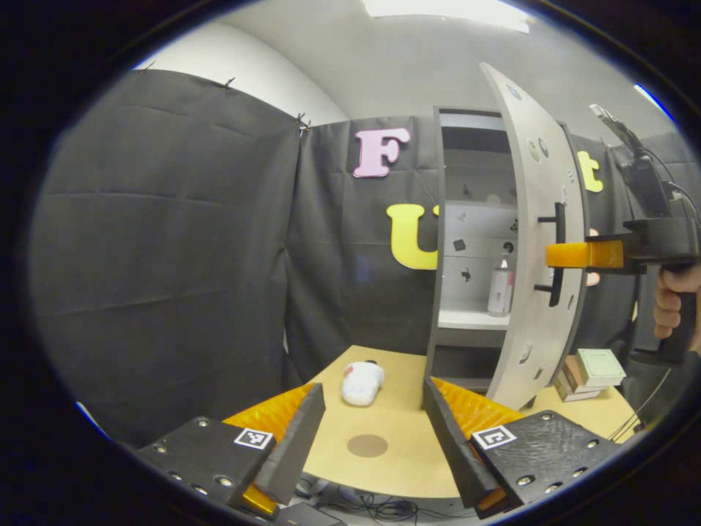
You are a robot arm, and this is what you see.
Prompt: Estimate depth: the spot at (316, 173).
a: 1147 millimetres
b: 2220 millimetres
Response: a

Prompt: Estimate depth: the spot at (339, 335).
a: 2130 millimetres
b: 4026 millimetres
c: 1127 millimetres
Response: c

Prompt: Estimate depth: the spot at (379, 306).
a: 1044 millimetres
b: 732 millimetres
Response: a

